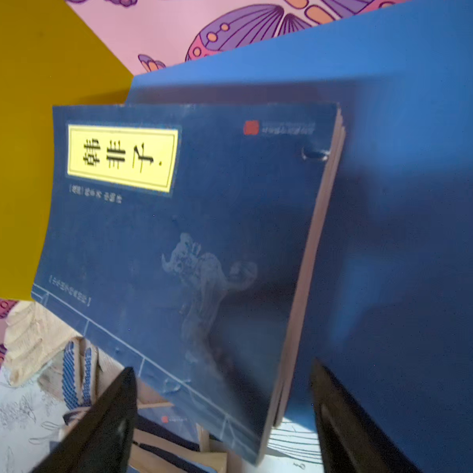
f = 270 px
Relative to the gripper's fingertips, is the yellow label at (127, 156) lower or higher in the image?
The yellow label at (127, 156) is higher in the image.
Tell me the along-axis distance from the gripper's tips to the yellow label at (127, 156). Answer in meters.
The yellow label at (127, 156): 0.10 meters.
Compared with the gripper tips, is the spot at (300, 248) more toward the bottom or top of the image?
The spot at (300, 248) is closer to the top edge than the gripper tips.
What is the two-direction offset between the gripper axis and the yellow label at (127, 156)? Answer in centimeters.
It's 5 centimeters to the left and 5 centimeters up in the gripper's frame.
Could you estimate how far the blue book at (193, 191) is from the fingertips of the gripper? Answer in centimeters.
The gap is 8 centimeters.
